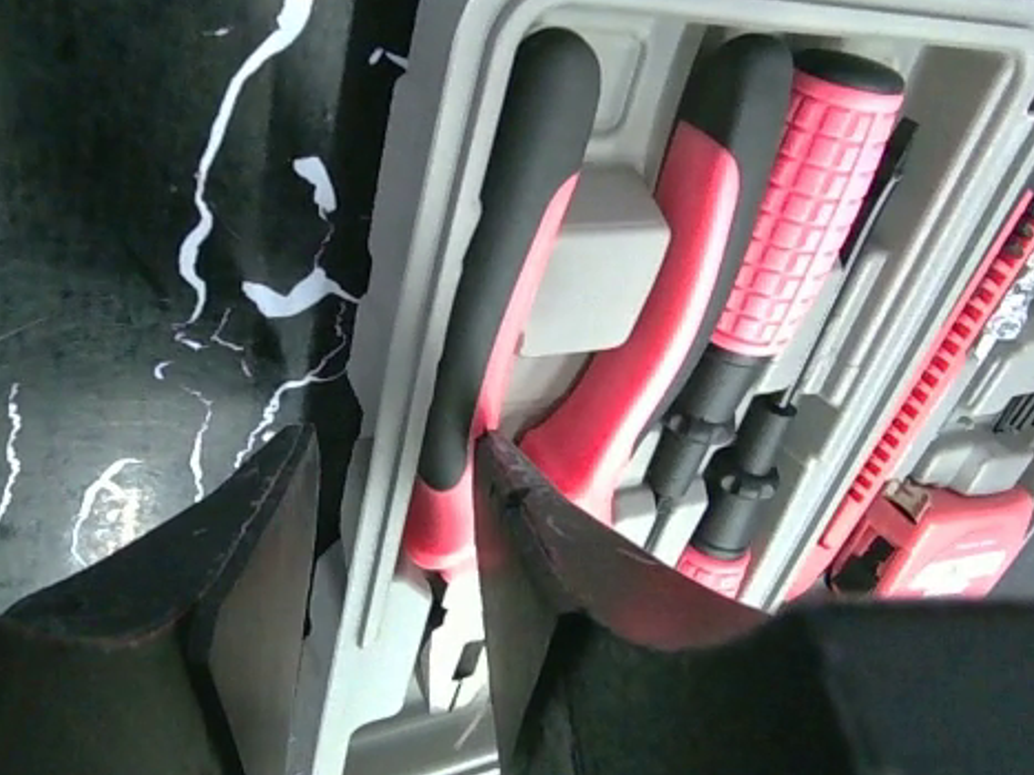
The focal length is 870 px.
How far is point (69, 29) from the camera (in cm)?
11.2
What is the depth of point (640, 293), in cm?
15.2
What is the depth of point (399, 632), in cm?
17.7
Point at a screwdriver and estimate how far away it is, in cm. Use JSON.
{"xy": [849, 94], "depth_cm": 14.1}
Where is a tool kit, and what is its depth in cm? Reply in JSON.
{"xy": [740, 231], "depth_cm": 14.7}
